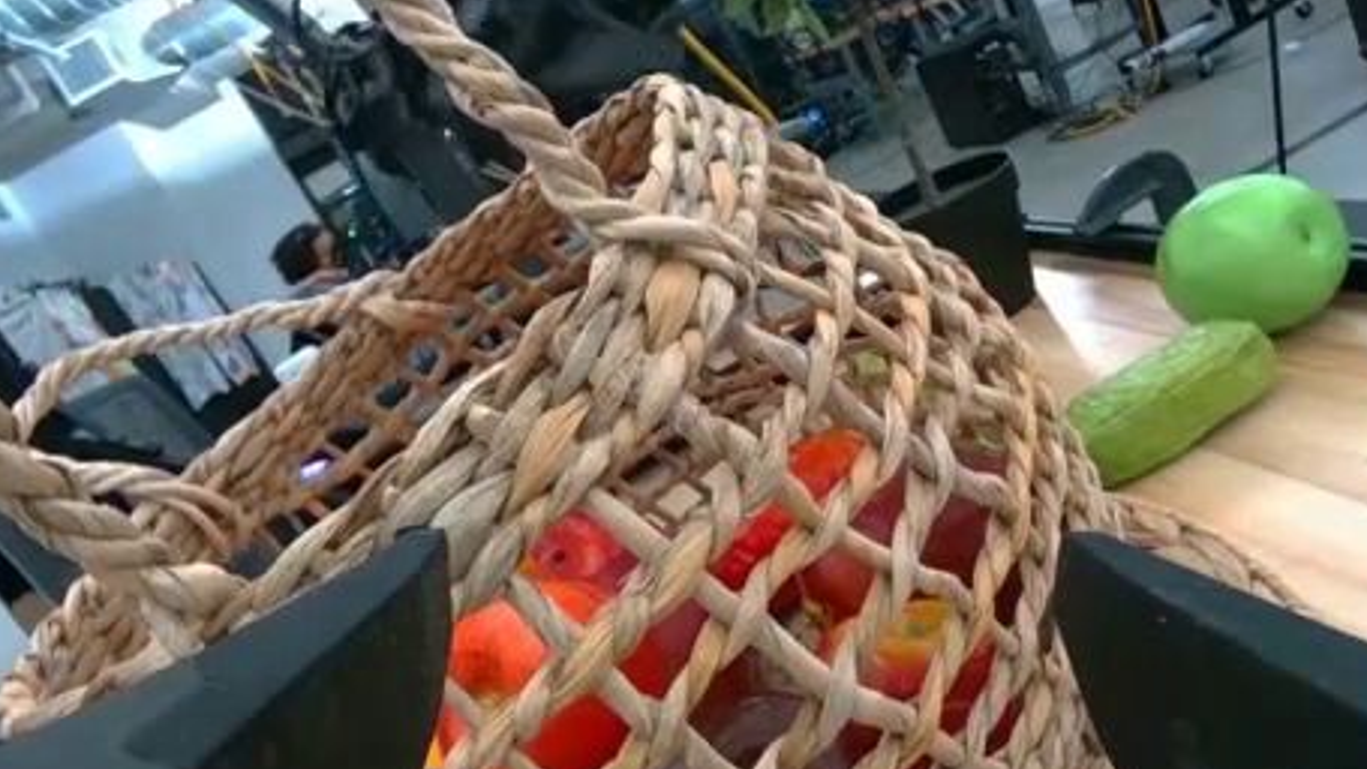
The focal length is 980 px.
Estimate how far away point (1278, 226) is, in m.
0.463
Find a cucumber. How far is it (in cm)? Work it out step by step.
Pixel: (1149, 410)
Edges: (1153, 353), (1201, 437)
Apparent size = sqrt((1201 - 1153)^2 + (437 - 353)^2) = 97 px
Actual size ≈ 4.3 cm
Distance from the camera = focal length * actual size / apparent size = 980 * 4.3 / 97 = 43.4 cm
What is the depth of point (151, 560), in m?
0.166
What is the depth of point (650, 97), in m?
0.295
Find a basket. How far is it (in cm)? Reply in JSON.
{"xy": [674, 313], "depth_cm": 17.5}
